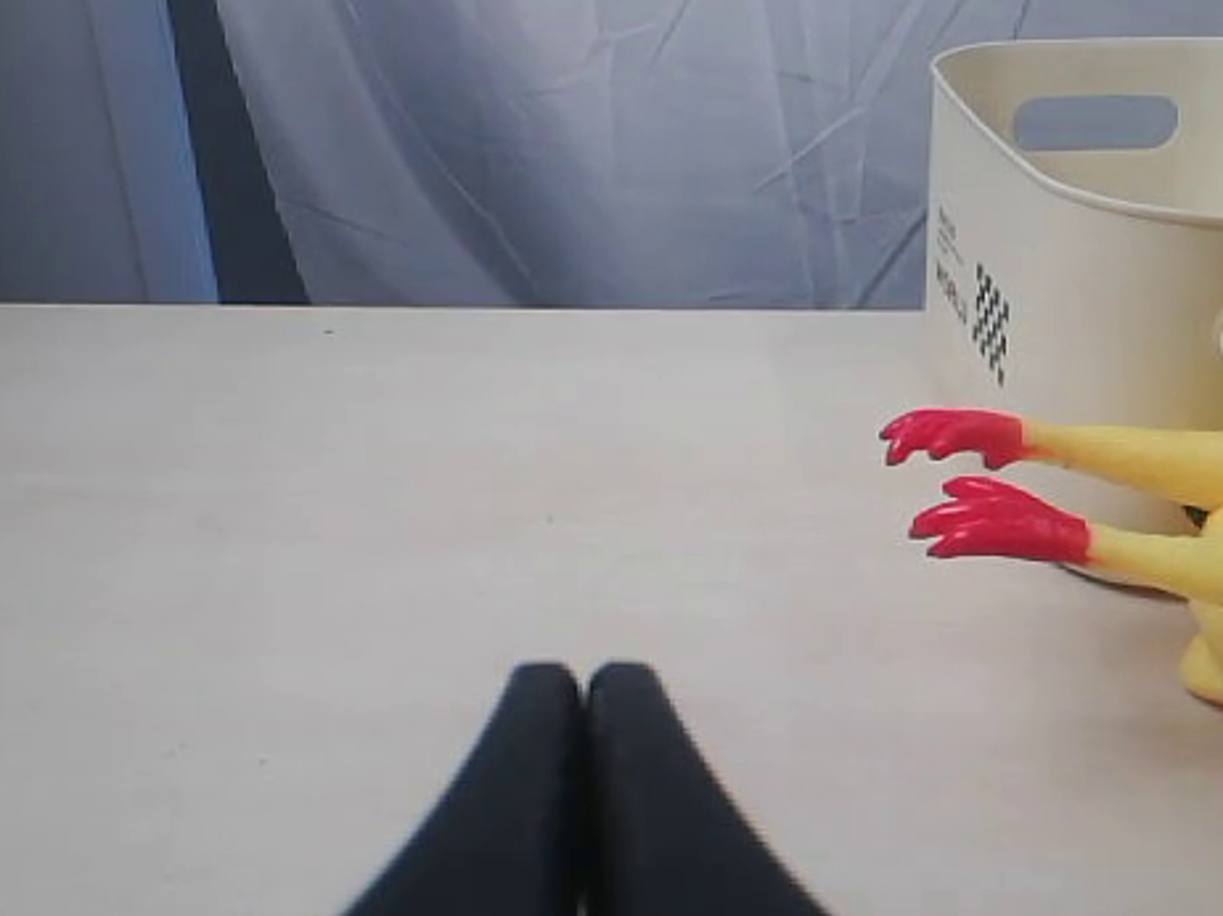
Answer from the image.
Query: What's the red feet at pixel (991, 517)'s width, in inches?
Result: 0.8 inches, roughly.
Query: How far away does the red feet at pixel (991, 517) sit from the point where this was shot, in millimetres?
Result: About 353 millimetres.
